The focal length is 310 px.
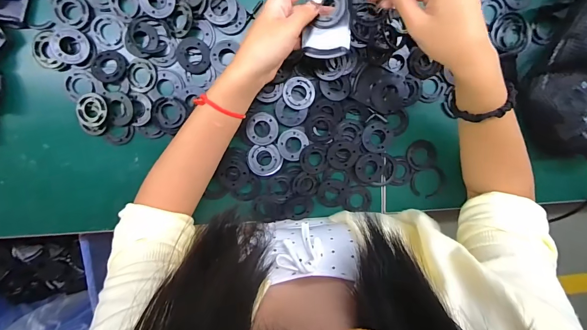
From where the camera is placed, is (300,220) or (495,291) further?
(300,220)

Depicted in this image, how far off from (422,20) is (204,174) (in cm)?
29.8

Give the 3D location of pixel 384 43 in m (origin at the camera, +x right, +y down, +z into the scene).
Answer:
(0.122, -0.163, 0.422)

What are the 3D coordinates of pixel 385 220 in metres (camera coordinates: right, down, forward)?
(0.118, 0.071, 0.401)

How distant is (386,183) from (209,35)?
1.072 feet

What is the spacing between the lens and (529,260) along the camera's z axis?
310mm

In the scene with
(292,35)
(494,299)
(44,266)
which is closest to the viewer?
(494,299)

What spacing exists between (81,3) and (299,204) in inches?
15.42

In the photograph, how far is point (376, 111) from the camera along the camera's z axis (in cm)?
44.0

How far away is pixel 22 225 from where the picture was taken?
45.7cm

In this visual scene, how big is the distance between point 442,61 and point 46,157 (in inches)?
20.24

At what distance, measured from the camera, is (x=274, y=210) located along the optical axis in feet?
1.518

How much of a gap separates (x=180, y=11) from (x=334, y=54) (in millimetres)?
211

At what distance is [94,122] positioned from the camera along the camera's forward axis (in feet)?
1.374

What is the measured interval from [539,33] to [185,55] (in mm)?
496

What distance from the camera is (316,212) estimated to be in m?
0.470

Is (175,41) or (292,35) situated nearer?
(292,35)

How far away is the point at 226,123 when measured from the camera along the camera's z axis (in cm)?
37.7

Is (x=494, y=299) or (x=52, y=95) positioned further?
(x=52, y=95)

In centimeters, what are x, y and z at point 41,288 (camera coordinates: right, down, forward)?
(-72.5, 35.6, 90.2)

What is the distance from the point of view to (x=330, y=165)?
17.77 inches

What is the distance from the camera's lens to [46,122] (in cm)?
43.0

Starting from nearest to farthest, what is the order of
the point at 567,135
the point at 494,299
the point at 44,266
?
the point at 494,299 < the point at 567,135 < the point at 44,266
